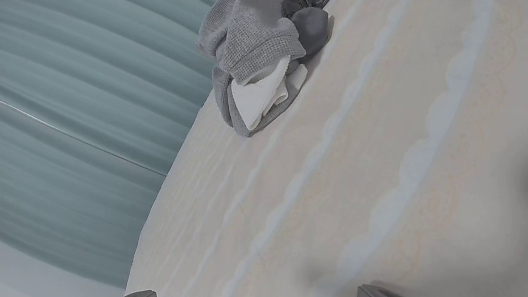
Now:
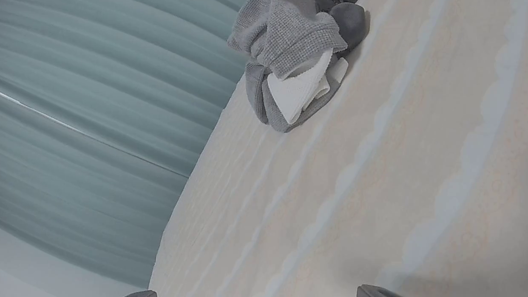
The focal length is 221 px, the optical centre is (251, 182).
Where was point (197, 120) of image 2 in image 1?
[176, 119]
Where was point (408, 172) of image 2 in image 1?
[348, 185]
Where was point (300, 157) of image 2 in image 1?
[258, 164]
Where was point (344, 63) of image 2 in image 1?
[304, 69]
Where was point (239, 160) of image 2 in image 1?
[208, 162]
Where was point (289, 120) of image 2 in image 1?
[249, 126]
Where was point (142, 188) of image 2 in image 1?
[120, 187]
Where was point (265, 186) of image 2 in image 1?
[227, 191]
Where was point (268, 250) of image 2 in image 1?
[225, 255]
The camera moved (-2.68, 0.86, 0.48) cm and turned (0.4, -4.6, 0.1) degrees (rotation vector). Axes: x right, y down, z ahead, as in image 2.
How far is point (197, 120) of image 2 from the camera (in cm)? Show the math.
Same point in image 1: (176, 119)
Lens distortion: small
Without the rotation = (176, 119) rotated by (-0.4, 4.6, -0.1) degrees = (195, 122)
Shift in x = 195 − 197 = -2 px, too small to triangulate
Depth by eye ≈ 148.6 cm
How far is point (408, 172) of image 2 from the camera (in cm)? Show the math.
Same point in image 1: (348, 185)
Lens distortion: too large to triangulate
Depth by eye ≈ 11.7 cm
